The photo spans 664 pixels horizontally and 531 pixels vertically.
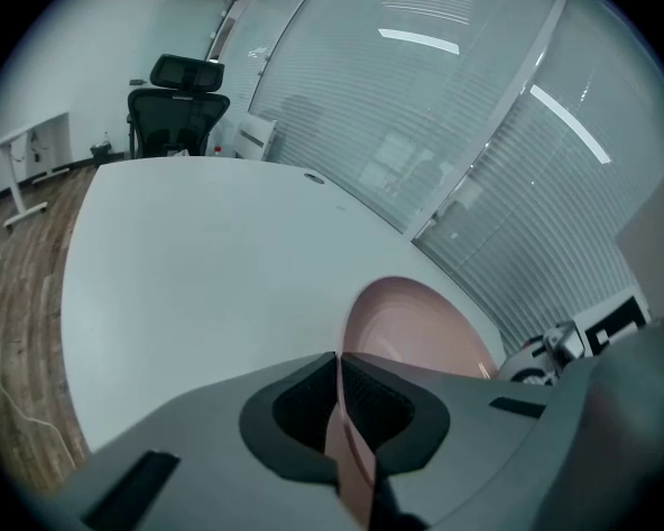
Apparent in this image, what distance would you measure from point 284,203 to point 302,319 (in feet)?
0.709

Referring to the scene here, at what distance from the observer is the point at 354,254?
0.263 meters

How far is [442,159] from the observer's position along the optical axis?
35.1 centimetres

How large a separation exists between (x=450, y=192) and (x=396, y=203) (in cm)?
14.9

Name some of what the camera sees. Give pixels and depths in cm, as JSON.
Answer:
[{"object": "tabletop", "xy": [197, 254], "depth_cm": 13.7}]

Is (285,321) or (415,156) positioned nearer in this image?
(285,321)

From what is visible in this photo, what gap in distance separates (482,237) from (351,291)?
400 mm

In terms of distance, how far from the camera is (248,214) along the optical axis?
0.215 metres

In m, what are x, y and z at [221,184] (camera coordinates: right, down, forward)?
(-0.183, -0.135, 0.239)

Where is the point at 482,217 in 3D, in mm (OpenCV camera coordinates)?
(374, -123, 332)

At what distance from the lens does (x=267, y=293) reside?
5.78 inches

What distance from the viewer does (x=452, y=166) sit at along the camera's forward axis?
0.341m

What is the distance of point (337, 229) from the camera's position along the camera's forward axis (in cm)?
29.6

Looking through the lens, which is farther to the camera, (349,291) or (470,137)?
(470,137)

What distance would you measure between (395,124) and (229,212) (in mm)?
494

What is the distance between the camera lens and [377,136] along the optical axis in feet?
1.403

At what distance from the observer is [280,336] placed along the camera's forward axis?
0.408 feet
